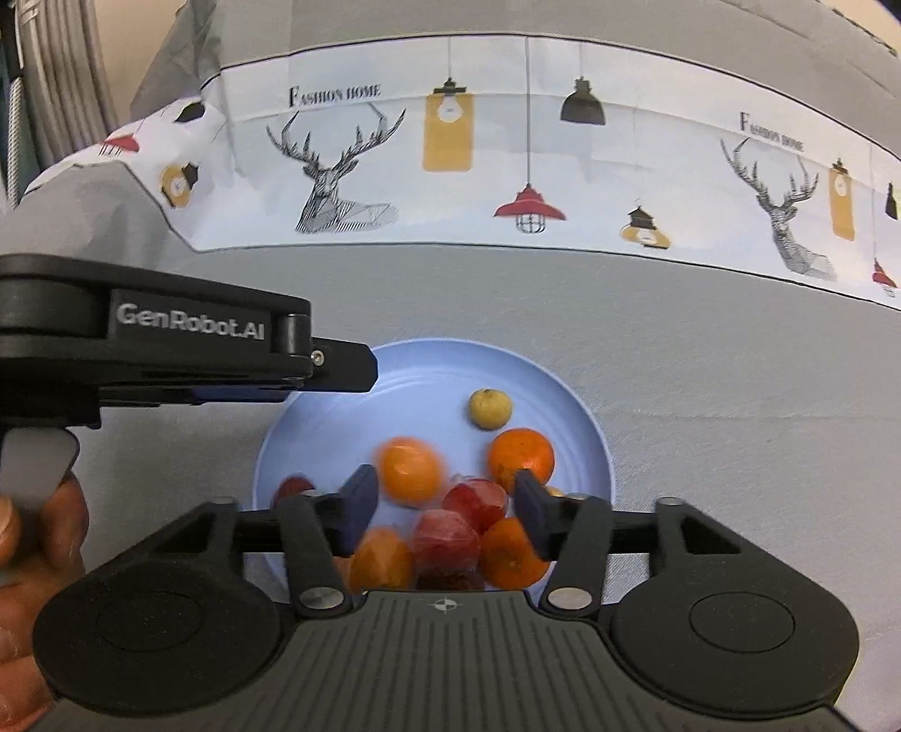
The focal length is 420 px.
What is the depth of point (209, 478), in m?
0.242
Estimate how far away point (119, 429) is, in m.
0.266
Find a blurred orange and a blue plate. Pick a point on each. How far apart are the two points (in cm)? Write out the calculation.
Blurred orange: at (410, 472), depth ≈ 21.5 cm
Blue plate: at (585, 427), depth ≈ 23.8 cm
Gap in the image plane ≈ 10.2 cm
Depth gap = 23.8 - 21.5 = 2.3 cm
Distance = √(gap in the image plane² + depth gap²) = √(10.2² + 2.3²) = 10.5 cm
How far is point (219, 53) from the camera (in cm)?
40.1
